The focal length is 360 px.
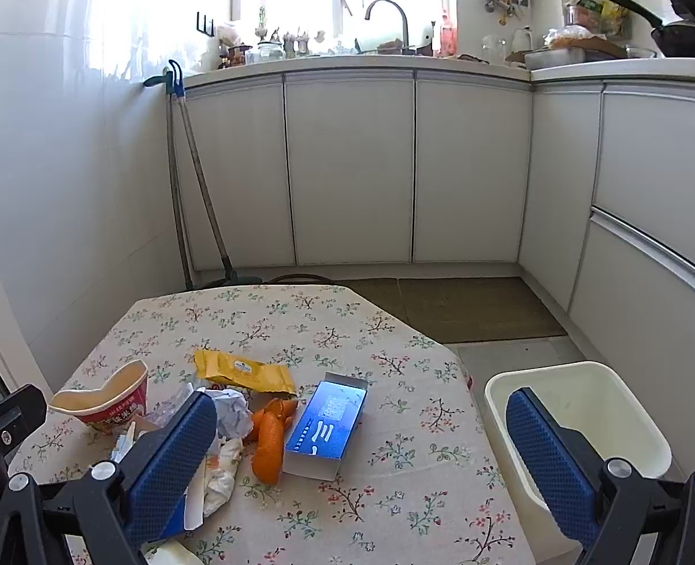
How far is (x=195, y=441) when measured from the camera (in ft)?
0.300

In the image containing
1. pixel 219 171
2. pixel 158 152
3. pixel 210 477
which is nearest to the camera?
pixel 210 477

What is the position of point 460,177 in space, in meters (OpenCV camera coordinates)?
(0.372, -0.352, 1.104)

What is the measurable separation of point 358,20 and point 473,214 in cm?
89.9

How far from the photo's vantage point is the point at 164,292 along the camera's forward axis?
1.032 m

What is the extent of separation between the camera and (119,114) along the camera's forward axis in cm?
74.2

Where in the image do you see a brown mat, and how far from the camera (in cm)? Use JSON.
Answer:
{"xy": [455, 306], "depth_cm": 112.5}

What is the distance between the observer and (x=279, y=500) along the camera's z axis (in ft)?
0.987

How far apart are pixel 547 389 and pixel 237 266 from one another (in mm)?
1092

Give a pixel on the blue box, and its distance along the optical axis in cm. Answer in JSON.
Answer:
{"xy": [328, 427], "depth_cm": 33.9}

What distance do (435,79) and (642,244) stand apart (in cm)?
77.1

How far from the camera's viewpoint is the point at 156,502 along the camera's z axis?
0.065m

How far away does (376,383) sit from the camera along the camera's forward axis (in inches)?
17.97

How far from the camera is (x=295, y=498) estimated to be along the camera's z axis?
0.304m

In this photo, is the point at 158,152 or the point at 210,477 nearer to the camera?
the point at 210,477

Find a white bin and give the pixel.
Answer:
(576, 422)

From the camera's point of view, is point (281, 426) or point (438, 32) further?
point (438, 32)

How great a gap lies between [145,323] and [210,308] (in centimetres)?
13.9

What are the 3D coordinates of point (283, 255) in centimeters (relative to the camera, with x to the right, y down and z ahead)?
(-22.6, -9.7, 124.2)

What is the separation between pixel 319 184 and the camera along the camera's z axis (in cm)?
112.7
